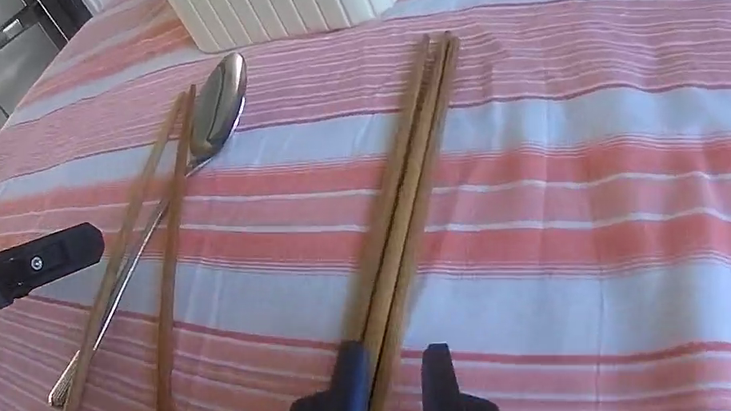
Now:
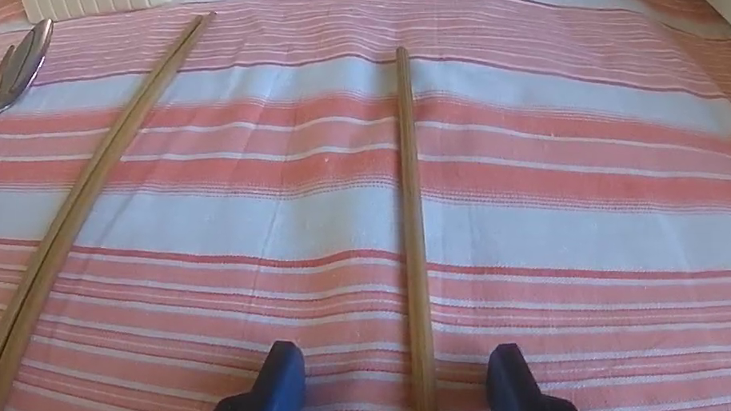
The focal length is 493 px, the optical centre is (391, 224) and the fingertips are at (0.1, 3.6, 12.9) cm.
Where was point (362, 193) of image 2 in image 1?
[693, 272]
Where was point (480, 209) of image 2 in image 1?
out of view
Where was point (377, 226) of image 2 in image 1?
[717, 314]
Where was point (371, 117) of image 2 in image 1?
[675, 170]
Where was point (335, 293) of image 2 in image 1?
[683, 391]
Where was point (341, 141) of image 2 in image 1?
[654, 205]
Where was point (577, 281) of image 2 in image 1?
out of view
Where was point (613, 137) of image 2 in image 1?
out of view
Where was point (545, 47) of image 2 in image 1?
out of view
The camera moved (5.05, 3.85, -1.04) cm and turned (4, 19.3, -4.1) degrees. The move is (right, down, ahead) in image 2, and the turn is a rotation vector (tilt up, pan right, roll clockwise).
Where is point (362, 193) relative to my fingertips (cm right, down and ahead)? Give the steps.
Same point in image 1: (693, 272)
Lens distortion: too large to triangulate
Estimated depth: about 16.1 cm
Right of the camera = (x - centre x) * depth / focal length = (362 - 391) * 16.1 / 493 = -0.9 cm
Down from the camera = (y - centre y) * depth / focal length = (193 - 224) * 16.1 / 493 = -1.0 cm
From the fingertips = (right, down, depth) - fingertips = (-0.9, -1.0, 16.1) - (0.1, 3.6, 12.9) = (-1.0, -4.6, 3.2) cm
Between the fingers? no
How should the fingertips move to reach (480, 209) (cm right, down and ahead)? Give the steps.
Same point in image 1: out of view, so can't triangulate
Estimated depth: about 15.7 cm
Right of the camera = (x - centre x) * depth / focal length = (480 - 391) * 15.7 / 493 = 2.8 cm
Down from the camera = (y - centre y) * depth / focal length = (209 - 224) * 15.7 / 493 = -0.5 cm
From the fingertips = (right, down, depth) - fingertips = (2.8, -0.5, 15.7) - (0.1, 3.6, 12.9) = (2.7, -4.1, 2.8) cm
Between the fingers? no
